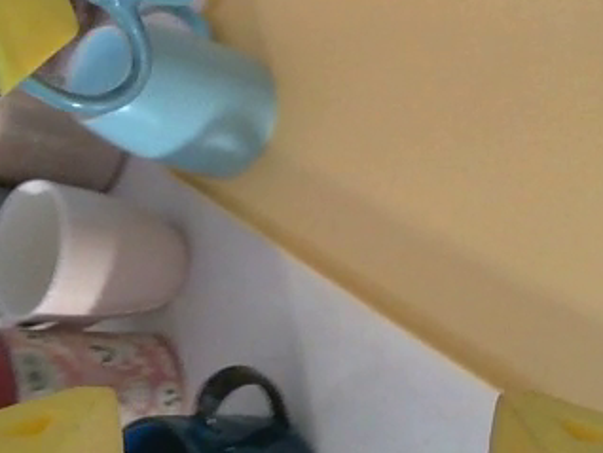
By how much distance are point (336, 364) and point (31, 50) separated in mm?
245

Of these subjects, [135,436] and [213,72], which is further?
[213,72]

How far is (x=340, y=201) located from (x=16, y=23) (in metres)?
0.23

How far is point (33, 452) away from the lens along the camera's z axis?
2.95 inches

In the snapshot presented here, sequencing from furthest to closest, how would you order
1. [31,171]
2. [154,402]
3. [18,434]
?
[31,171] → [154,402] → [18,434]

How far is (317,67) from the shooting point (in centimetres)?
43.7

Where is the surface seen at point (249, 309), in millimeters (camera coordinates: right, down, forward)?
(-31, 49, 450)

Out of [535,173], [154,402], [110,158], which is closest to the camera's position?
[535,173]

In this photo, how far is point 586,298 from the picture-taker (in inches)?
12.63

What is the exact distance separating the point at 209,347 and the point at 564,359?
22.2 cm

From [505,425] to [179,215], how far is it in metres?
0.43

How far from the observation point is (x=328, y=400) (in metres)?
0.40

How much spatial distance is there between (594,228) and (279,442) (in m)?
0.19

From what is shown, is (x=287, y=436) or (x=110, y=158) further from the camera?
(x=110, y=158)

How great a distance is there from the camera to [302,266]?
0.43 meters

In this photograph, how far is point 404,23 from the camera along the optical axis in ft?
1.31

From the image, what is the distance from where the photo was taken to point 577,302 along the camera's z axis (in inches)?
12.72

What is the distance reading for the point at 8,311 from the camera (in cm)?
43.2

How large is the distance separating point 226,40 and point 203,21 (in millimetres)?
21

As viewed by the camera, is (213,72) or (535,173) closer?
(535,173)

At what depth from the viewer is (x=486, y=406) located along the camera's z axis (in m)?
0.35

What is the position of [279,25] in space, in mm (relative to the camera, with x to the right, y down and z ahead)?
(-14, -127, 462)

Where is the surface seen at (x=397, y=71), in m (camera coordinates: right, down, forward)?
(0.052, -0.084, 0.399)
